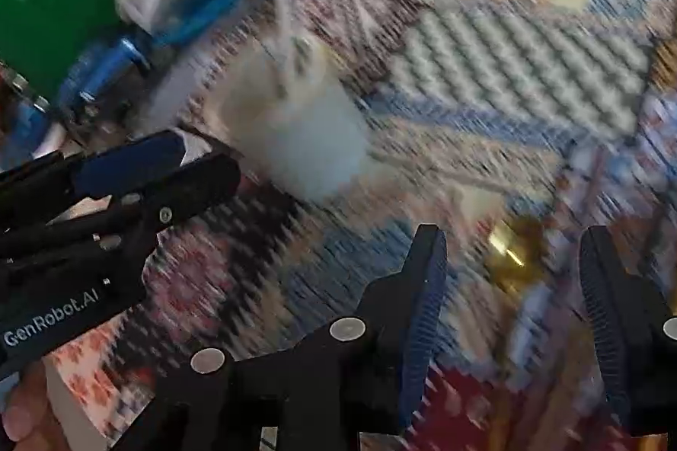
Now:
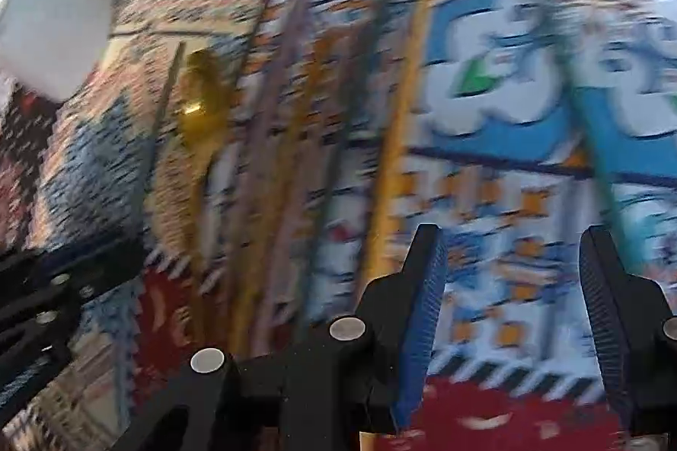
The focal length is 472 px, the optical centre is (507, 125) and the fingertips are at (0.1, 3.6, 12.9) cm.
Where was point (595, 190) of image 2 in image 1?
out of view
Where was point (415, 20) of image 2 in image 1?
out of view
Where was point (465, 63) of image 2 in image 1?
out of view
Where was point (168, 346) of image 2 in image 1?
[465, 427]
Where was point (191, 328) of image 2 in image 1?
[494, 416]
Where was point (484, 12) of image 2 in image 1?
out of view
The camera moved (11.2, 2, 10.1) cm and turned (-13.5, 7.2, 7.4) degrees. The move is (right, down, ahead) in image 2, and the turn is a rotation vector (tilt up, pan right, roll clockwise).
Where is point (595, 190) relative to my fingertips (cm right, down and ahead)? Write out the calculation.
Same point in image 1: out of view, so can't triangulate
Estimated depth ≈ 14.8 cm
Right of the camera = (x − centre x) × depth / focal length = (595 − 507) × 14.8 / 472 = 2.8 cm
Down from the camera = (y − centre y) × depth / focal length = (190 − 125) × 14.8 / 472 = 2.0 cm
From the fingertips = (right, down, depth) − fingertips = (2.8, 2.0, 14.8) − (0.1, 3.6, 12.9) = (2.7, -1.6, 1.9) cm
Between the fingers? no
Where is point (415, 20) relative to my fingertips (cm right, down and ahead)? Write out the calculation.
Same point in image 1: out of view, so can't triangulate
Estimated depth ≈ 18.0 cm
Right of the camera = (x − centre x) × depth / focal length = (415 − 507) × 18.0 / 472 = -3.5 cm
Down from the camera = (y − centre y) × depth / focal length = (20 − 125) × 18.0 / 472 = -4.0 cm
From the fingertips = (right, down, depth) − fingertips = (-3.5, -4.0, 18.0) − (0.1, 3.6, 12.9) = (-3.6, -7.6, 5.1) cm
Between the fingers? no
